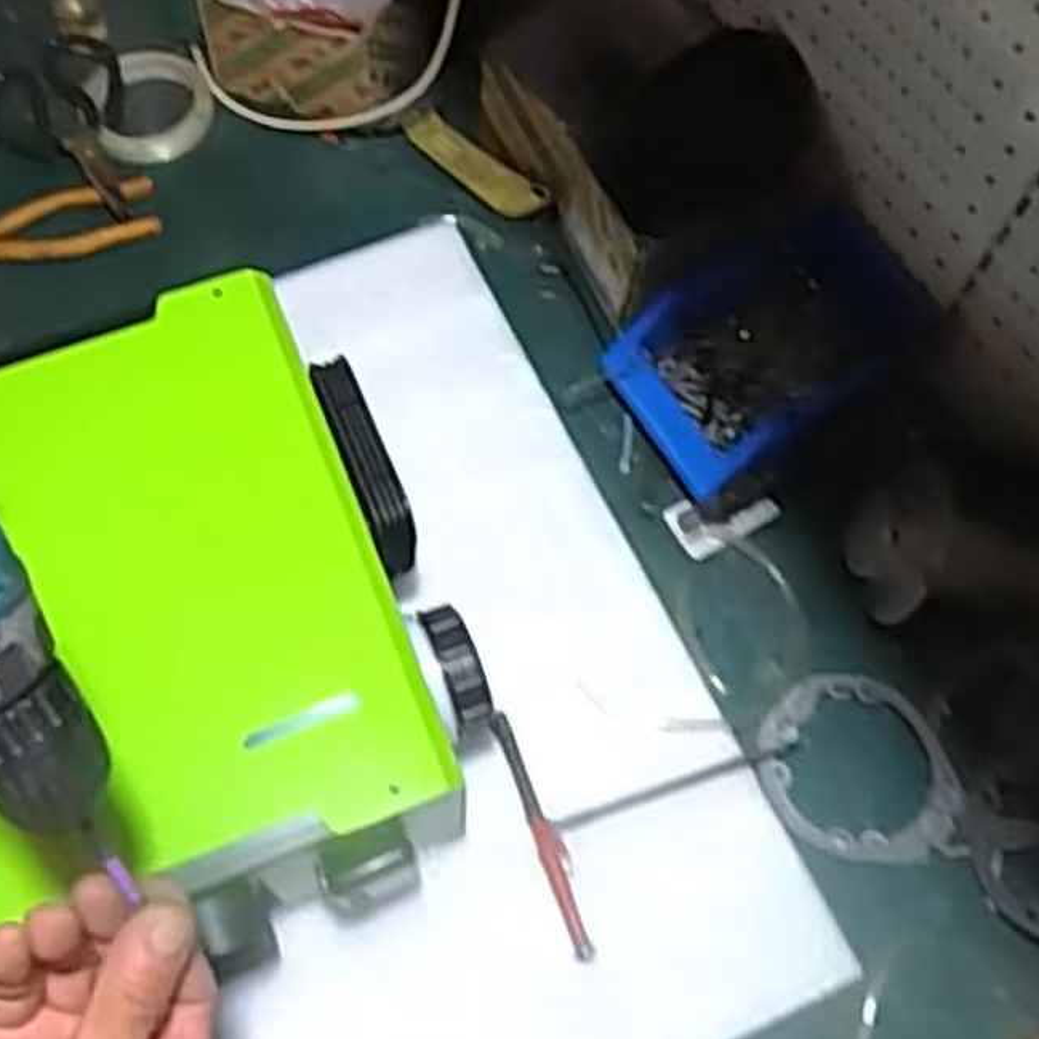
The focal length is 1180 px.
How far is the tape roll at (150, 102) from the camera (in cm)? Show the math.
Edges: (85, 91), (210, 91)
True span ≈ 9.6 cm
Apparent span = 210 - 85 = 125 px
Distance = focal length · true span / apparent span = 1180 · 9.6 / 125 = 90.6 cm
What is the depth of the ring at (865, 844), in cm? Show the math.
Edges: (753, 770), (956, 770)
True span ≈ 11.3 cm
Apparent span = 956 - 753 = 203 px
Distance = focal length · true span / apparent span = 1180 · 11.3 / 203 = 65.7 cm
